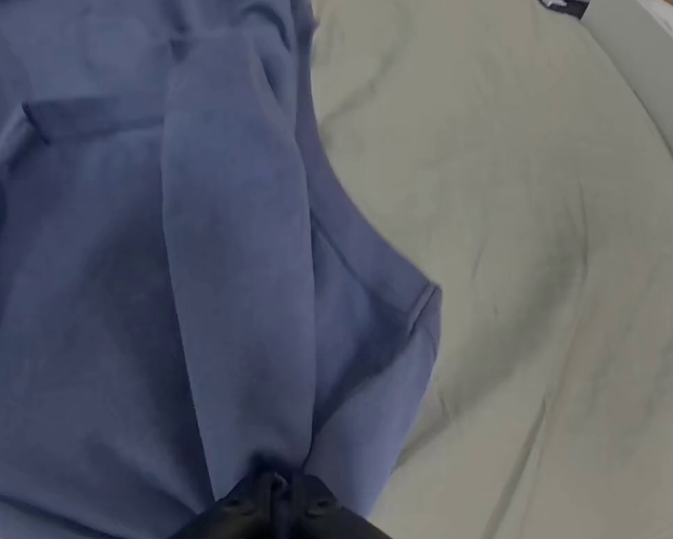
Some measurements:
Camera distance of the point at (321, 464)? approx. 11.4 centimeters
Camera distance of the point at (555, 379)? approx. 14.4 centimeters
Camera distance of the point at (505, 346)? approx. 14.7 centimeters
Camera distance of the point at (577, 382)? approx. 14.5 centimeters
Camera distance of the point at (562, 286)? approx. 16.3 centimeters
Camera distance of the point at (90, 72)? approx. 16.6 centimeters
